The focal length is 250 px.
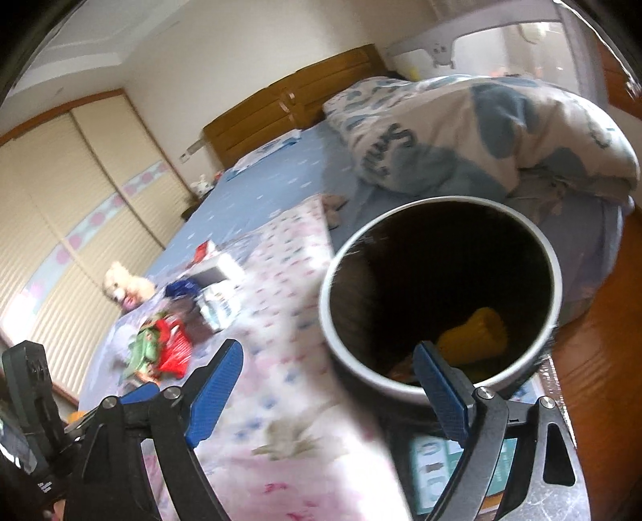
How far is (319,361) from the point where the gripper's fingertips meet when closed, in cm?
7.0

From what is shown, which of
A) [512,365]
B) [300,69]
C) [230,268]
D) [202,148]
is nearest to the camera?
[512,365]

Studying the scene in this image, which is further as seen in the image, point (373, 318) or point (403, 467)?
point (373, 318)

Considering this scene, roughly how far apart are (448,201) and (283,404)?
0.245m

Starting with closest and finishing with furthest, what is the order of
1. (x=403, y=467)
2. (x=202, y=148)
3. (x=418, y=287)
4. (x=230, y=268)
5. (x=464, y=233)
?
(x=403, y=467)
(x=464, y=233)
(x=418, y=287)
(x=230, y=268)
(x=202, y=148)

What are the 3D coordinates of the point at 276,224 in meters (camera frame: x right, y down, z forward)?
(-0.091, -0.092, 0.437)

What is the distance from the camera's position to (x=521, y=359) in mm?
103

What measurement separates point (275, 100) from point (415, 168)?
80.90 inches

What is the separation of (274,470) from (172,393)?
0.393 feet

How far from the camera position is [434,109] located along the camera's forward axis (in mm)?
293

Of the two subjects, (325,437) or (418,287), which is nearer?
(325,437)

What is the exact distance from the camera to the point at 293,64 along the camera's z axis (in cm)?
156.8

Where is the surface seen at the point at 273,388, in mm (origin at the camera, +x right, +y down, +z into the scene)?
(-44, 95, 188)

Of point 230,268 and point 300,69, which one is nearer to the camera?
point 230,268

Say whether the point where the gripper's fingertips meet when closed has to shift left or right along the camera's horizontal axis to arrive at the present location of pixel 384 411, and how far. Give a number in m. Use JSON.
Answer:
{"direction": "right", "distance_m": 0.038}

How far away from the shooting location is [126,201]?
1534mm

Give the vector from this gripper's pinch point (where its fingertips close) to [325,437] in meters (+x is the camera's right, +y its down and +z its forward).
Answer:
(-0.002, 0.073, 0.011)

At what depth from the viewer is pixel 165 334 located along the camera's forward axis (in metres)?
0.254

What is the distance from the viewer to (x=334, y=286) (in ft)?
0.739

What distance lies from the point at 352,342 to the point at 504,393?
0.129m

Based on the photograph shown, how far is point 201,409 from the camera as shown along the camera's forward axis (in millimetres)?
67

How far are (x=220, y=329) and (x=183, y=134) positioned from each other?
261.0 cm

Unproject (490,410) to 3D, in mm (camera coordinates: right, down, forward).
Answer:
(52, 43, 56)

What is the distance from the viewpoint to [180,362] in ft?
0.856

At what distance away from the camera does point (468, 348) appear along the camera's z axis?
22.4 centimetres

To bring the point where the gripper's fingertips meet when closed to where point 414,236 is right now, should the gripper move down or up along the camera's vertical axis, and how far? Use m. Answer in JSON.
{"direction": "up", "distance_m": 0.078}

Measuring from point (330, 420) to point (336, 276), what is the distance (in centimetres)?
12.8
